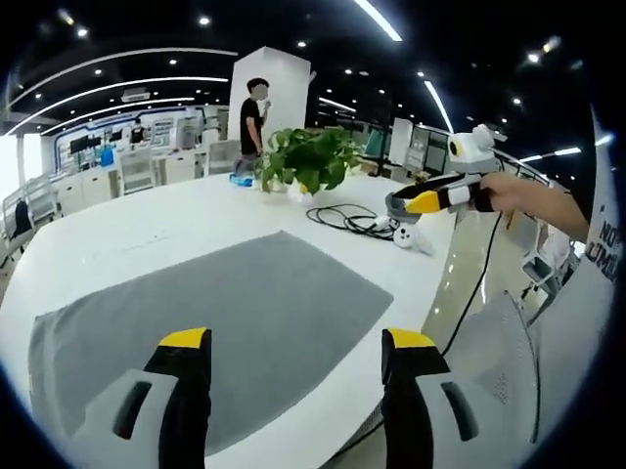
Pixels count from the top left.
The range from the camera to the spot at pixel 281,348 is twenty-five centimetres.
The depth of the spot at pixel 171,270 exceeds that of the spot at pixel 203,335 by twenty-six centimetres.
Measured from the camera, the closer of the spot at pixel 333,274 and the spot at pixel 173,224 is the spot at pixel 333,274.
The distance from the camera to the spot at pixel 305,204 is seventy-seven centimetres.
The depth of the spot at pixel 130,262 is thirty-five centimetres.
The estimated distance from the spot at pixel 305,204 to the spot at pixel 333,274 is forty-one centimetres.
